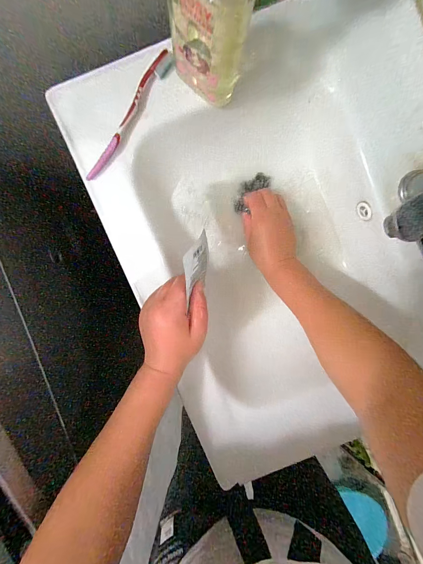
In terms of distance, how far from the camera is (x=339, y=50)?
1.177 feet

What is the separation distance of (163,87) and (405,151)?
1.102 ft

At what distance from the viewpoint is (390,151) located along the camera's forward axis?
14.66 inches

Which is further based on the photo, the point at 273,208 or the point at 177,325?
the point at 273,208

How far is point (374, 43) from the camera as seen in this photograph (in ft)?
1.147

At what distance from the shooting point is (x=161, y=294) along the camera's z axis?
32.1cm

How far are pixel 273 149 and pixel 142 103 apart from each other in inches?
8.49

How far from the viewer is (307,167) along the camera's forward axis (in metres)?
0.450

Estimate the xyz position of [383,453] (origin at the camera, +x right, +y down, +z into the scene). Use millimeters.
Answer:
(167, 167, 262)

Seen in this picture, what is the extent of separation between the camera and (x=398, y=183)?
0.370 metres

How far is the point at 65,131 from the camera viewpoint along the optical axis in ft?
1.136

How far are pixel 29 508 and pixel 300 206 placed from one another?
0.547m

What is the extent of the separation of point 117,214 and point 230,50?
222 millimetres

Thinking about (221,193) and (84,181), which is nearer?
(84,181)

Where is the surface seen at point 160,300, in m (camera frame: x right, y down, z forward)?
(-0.059, 0.022, 0.315)

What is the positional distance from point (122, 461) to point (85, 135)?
1.298ft

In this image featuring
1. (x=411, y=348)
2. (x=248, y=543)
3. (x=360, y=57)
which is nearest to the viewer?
(x=248, y=543)

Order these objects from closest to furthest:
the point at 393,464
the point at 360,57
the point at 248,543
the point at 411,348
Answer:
1. the point at 393,464
2. the point at 248,543
3. the point at 360,57
4. the point at 411,348

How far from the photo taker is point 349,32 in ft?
1.148

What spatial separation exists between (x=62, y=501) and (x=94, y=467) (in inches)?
1.41

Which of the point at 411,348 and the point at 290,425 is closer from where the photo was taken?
the point at 290,425

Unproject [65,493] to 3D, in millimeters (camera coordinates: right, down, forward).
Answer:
(-145, 209, 266)

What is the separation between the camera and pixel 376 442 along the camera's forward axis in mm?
270
